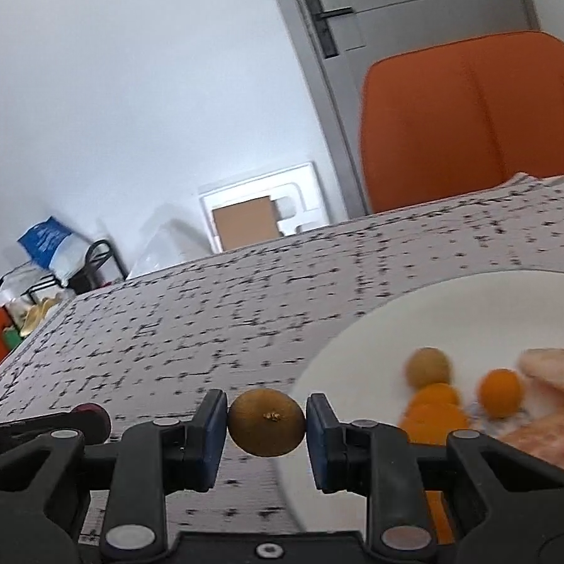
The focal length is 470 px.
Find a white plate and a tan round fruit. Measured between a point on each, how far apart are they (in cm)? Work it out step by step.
White plate: pixel (495, 309), depth ~ 25.5 cm
Tan round fruit: pixel (427, 366), depth ~ 23.6 cm
Offset across the image ~ 5.7 cm
Depth offset = 25.5 - 23.6 = 1.9 cm
Total distance = sqrt(offset across the image**2 + depth offset**2) = sqrt(5.7**2 + 1.9**2) = 6.0 cm
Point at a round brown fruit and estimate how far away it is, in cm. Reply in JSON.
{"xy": [267, 422], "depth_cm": 12.4}
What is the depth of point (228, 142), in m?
1.701
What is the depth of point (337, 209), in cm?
175.1
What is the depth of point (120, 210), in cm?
191.6
